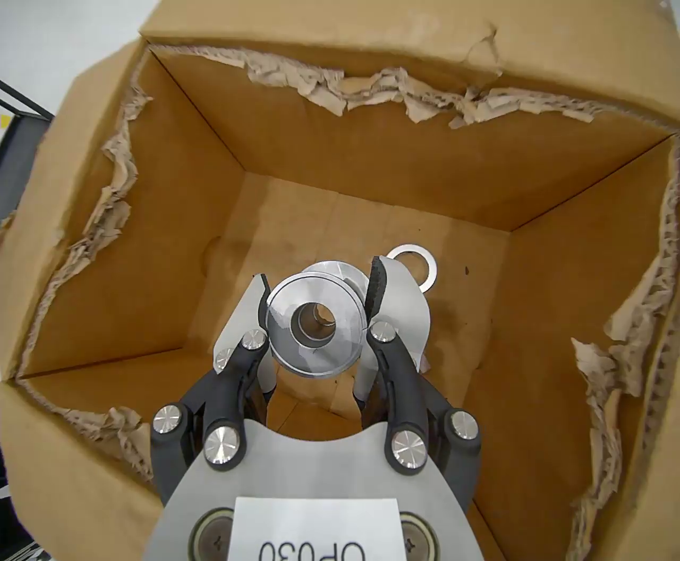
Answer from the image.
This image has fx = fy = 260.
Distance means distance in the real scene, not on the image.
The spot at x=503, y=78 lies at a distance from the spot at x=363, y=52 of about seven centimetres.
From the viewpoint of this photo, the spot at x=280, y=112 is seventeen centimetres away.
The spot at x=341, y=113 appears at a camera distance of fifteen centimetres.
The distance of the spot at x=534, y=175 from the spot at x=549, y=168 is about one centimetre.
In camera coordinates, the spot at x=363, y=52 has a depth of twelve centimetres.
